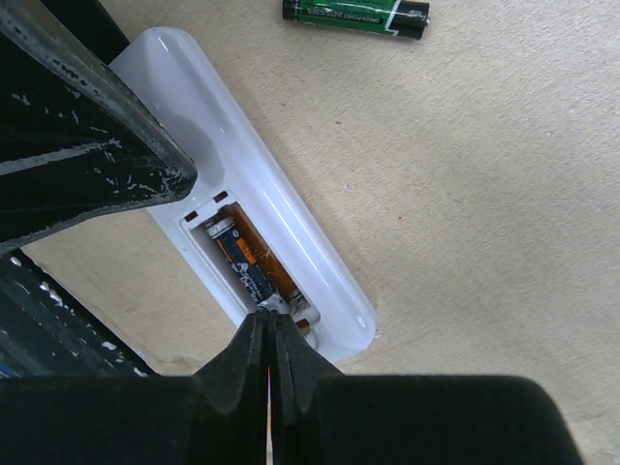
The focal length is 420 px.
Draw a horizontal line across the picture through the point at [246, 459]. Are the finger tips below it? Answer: No.
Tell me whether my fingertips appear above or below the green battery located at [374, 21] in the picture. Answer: Below.
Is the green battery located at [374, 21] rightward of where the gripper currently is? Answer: Yes
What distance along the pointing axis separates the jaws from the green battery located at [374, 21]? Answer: 1.9 inches forward.
